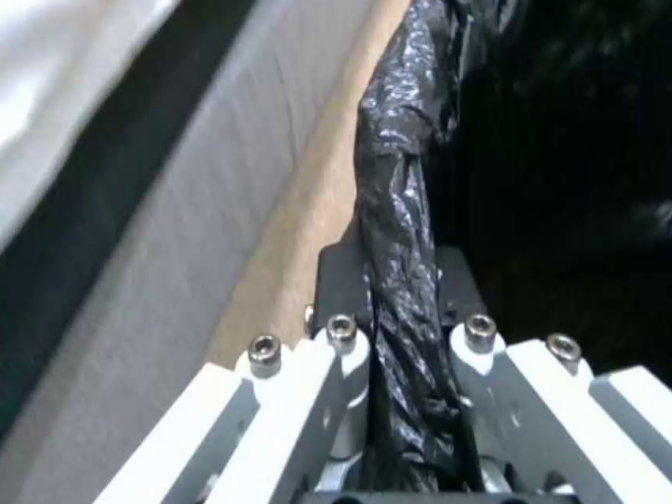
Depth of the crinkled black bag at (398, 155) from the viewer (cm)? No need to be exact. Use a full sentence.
The camera sees the crinkled black bag at (398, 155) at a depth of 11 cm.
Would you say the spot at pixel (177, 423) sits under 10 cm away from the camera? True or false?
True
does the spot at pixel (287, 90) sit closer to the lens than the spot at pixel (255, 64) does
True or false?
False
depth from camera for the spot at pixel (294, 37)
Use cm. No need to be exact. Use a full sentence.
Seen from the camera, the spot at pixel (294, 37) lies at a depth of 50 cm.
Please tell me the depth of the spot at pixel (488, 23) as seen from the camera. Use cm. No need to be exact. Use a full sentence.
From where the picture was taken, the spot at pixel (488, 23) is about 14 cm away.
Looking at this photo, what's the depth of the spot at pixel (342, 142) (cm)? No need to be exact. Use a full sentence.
The distance from the camera to the spot at pixel (342, 142) is 59 cm.
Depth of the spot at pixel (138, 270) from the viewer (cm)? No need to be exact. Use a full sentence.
The spot at pixel (138, 270) sits 34 cm from the camera.
